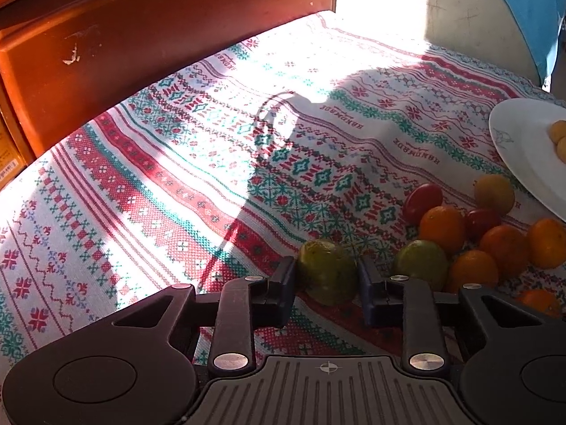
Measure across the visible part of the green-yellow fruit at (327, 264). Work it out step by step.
Real size ≈ 2.8 cm
Endpoints: (327, 240), (327, 306)
Apparent size = 306 − 240 = 66 px
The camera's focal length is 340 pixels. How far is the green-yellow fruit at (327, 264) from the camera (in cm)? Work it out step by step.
Distance = focal length × real size ÷ apparent size = 340 × 2.8 ÷ 66 = 14.4 cm
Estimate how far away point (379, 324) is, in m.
0.100
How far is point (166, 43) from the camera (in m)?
0.270
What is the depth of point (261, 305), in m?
0.099
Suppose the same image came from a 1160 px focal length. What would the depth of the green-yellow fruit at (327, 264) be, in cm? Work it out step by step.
Distance = focal length × real size ÷ apparent size = 1160 × 2.8 ÷ 66 = 49.2 cm
